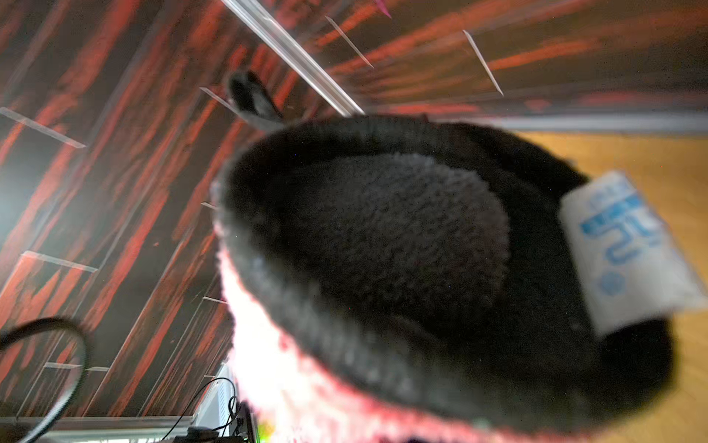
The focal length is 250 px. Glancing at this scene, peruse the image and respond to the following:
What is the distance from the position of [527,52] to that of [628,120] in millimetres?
139

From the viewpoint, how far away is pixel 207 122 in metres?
0.59

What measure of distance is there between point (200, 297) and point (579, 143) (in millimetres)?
867

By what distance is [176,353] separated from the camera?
0.70 m

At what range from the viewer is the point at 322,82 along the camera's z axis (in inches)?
26.56

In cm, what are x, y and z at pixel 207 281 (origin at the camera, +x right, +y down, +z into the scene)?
(-41.8, 16.1, 69.4)

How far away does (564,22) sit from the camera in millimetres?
248

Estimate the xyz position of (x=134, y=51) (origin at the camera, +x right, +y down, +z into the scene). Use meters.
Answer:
(-0.446, -0.313, 0.495)

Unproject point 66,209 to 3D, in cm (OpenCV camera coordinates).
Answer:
(-59.8, -1.9, 50.9)

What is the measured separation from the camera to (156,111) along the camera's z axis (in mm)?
537

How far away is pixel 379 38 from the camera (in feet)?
1.36

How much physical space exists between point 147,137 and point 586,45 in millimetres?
754

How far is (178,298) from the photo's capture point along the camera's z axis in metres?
0.67

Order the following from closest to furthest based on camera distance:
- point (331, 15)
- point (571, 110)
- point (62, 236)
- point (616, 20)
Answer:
point (616, 20) → point (571, 110) → point (331, 15) → point (62, 236)

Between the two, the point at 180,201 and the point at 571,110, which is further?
the point at 180,201

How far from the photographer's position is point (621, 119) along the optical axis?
11.64 inches

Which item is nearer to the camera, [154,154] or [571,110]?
[571,110]

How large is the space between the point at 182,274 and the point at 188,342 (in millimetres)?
204

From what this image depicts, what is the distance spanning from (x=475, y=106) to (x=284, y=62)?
1.583 feet

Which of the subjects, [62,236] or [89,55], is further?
[62,236]

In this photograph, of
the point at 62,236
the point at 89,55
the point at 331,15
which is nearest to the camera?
the point at 331,15

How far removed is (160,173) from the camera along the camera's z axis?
571 millimetres

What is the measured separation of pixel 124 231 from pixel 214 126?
302 mm
